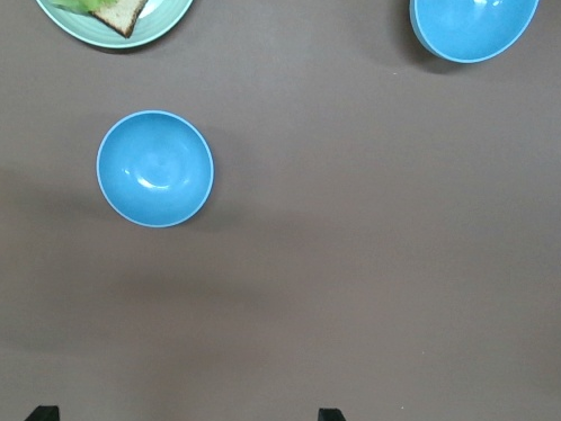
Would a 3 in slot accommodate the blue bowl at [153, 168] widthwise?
no

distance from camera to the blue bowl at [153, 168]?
Roughly 0.546 m.

